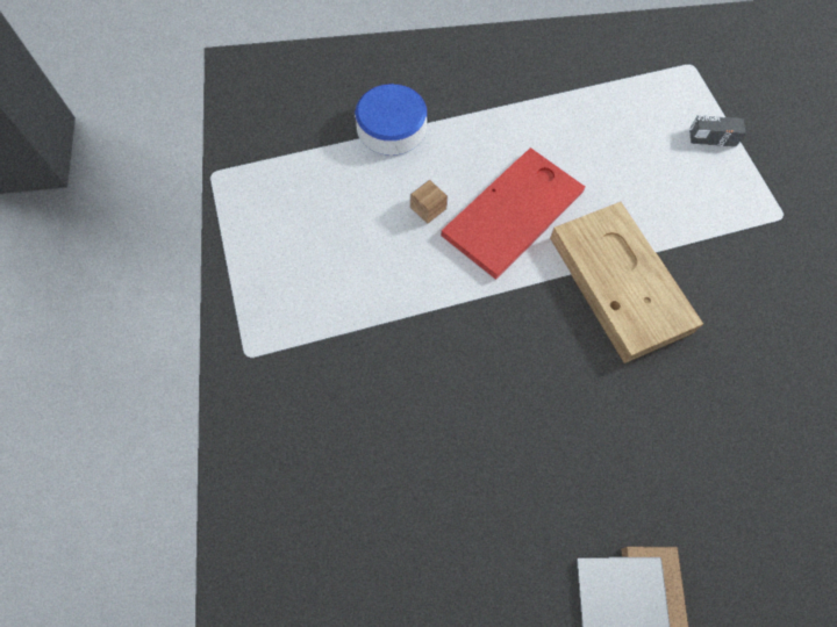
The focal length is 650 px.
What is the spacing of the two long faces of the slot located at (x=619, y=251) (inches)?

1.1

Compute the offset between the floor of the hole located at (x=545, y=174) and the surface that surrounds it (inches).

0.2

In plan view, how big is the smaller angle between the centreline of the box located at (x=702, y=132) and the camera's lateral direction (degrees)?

5

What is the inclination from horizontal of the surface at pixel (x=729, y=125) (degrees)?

1

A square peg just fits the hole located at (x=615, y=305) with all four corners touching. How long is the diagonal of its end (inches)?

0.4

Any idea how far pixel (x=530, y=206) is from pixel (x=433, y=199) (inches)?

4.5

